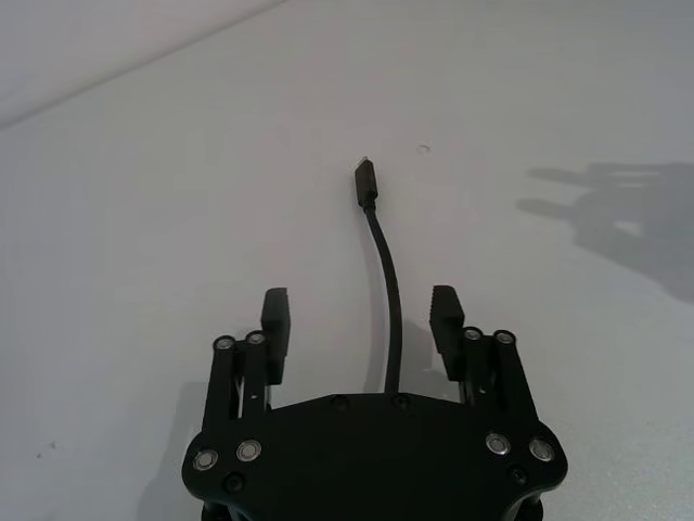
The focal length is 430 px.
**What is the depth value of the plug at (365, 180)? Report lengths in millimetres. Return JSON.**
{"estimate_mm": 237}

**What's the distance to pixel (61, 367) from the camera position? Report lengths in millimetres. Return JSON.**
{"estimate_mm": 191}

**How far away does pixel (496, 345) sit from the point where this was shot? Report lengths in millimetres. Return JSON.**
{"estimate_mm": 144}

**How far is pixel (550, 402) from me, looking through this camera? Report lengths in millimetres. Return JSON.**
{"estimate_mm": 163}

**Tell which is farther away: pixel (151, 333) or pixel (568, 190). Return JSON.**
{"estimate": "pixel (568, 190)"}

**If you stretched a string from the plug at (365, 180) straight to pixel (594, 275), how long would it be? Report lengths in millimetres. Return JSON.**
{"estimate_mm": 124}

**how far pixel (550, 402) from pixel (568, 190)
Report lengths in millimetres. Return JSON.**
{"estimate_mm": 129}

